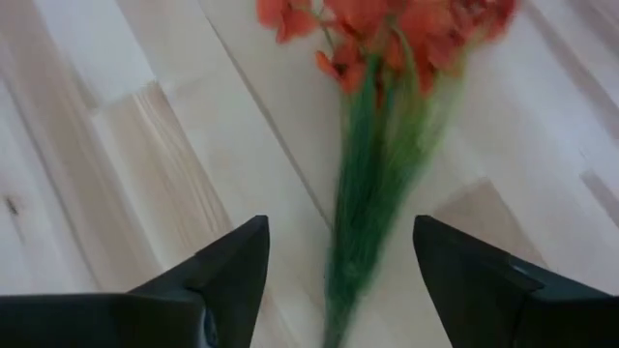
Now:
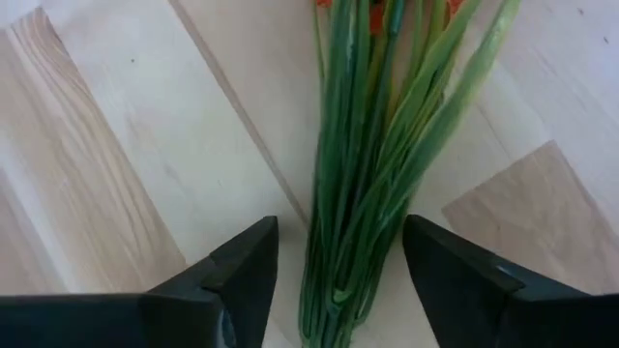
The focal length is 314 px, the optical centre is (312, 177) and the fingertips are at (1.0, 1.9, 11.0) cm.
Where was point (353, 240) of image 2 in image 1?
[364, 239]
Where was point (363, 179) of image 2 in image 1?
[372, 200]
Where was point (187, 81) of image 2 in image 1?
[249, 132]
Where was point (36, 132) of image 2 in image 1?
[147, 162]
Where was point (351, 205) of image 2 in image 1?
[364, 217]
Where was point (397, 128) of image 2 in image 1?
[392, 169]
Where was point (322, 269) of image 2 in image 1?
[341, 255]
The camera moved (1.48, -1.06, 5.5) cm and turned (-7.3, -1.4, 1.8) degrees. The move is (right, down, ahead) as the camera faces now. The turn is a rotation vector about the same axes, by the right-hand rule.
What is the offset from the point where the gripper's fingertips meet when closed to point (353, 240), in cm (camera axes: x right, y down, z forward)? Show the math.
In image 1: (364, 239)
Lens distortion: small
Corrected for the turn = (364, 239) rotated by (7.3, 1.4, -1.8) degrees = (372, 197)
Shift in y = 197 - 240 = -43 px
Pixels from centre = 197 - 177 = 20 px
Depth = (focal length * move down - pixels from centre * move ahead) / shift = (314 * (-1.06) - 20 * 5.5) / (-43) = (-332.84 - 110) / (-43) = -442.84 / (-43) = 10.3 cm
Right of the camera = (x - centre x) * depth / focal length = (353 - 312) * 10.3 / 314 = 1.3 cm
Down from the camera = (y - centre y) * depth / focal length = (240 - 177) * 10.3 / 314 = 2.1 cm
From the fingertips = (right, down, depth) - fingertips = (1.3, 2.1, 10.3) - (1.0, 1.9, 11.0) = (0.3, 0.2, -0.7) cm
Between the fingers? yes
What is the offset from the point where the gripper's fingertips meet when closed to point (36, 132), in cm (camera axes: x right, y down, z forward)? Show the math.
In image 1: (147, 162)
Lens distortion: small
Corrected for the turn = (147, 162) rotated by (7.3, 1.4, -1.8) degrees = (154, 127)
Shift in x = 154 - 36 = 118 px
Pixels from centre = 154 - 312 = -158 px
Depth = (focal length * move right - pixels from centre * move ahead) / shift = (314 * 1.48 - (-158) * 5.5) / 118 = (464.72 - (-869)) / 118 = 1333.72 / 118 = 11.3 cm
Right of the camera ~ -10.1 cm
Down from the camera ~ -1.6 cm
From the fingertips = (right, down, depth) - fingertips = (-10.1, -1.6, 11.3) - (1.0, 1.9, 11.0) = (-11.1, -3.5, 0.3) cm
Between the fingers? no
